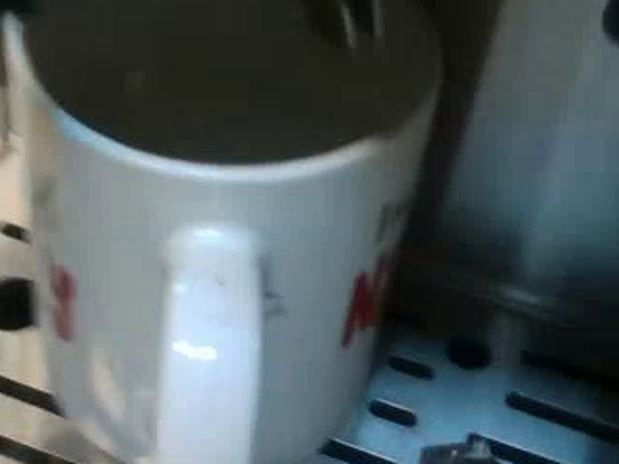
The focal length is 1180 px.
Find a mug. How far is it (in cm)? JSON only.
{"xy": [209, 289], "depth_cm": 19.5}
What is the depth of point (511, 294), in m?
0.300
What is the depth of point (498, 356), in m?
0.295
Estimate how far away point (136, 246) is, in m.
0.211
